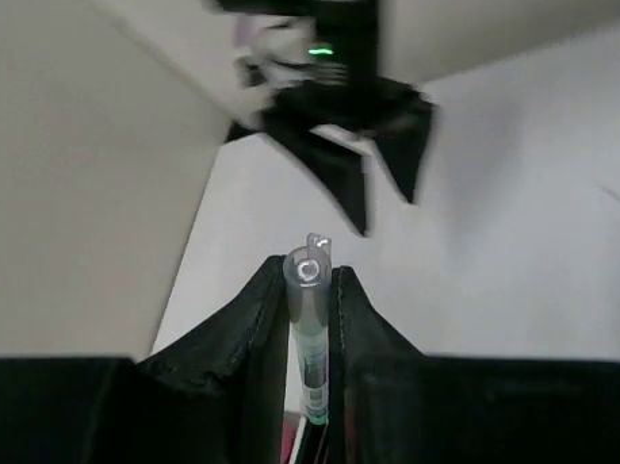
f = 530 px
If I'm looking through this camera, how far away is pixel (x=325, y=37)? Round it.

About 35 centimeters from the camera.

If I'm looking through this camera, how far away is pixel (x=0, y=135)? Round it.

About 65 centimeters from the camera.

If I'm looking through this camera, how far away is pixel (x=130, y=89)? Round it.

About 81 centimeters from the camera.

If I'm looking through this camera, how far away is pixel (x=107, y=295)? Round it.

About 75 centimeters from the camera.

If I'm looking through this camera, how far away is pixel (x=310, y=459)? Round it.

About 45 centimeters from the camera.

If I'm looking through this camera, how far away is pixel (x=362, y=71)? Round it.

About 36 centimeters from the camera.

